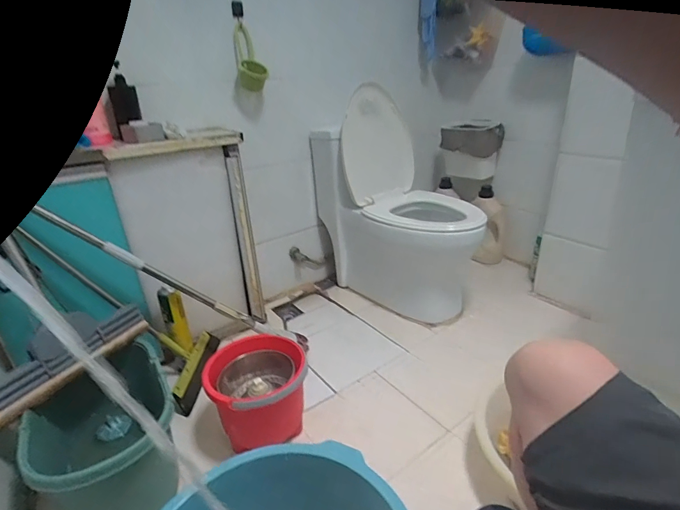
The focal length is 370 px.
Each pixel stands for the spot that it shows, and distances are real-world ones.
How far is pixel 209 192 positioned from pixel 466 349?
3.204 ft

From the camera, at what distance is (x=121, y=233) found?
96.8 cm

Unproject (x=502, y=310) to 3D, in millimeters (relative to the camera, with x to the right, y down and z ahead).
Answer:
(602, 205, 1378)

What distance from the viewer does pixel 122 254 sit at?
0.943 meters

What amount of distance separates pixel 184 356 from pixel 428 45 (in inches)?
50.45

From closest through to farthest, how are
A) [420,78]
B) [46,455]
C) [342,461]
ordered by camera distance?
[342,461]
[46,455]
[420,78]

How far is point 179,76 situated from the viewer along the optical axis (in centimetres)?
115.0

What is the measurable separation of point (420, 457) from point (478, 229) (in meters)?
0.650

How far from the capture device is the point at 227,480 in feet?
1.938

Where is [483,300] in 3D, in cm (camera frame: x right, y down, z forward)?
(53.3, 17.0, 138.2)

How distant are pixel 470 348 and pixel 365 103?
0.890m

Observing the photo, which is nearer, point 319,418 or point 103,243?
point 103,243

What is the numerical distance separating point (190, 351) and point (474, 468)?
85.2cm

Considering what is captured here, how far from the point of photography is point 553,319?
134.4cm

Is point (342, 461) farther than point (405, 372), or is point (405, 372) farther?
point (405, 372)

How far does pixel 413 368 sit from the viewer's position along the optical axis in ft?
3.947

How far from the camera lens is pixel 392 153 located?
148.4 centimetres

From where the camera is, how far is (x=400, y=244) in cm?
120.5

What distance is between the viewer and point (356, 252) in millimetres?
1395

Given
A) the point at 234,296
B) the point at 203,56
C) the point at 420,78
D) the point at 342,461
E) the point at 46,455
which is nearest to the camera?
the point at 342,461

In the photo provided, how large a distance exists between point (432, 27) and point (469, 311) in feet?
3.228

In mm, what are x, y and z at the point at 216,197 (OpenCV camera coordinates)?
(-374, -174, 1132)

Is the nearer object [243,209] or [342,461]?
[342,461]
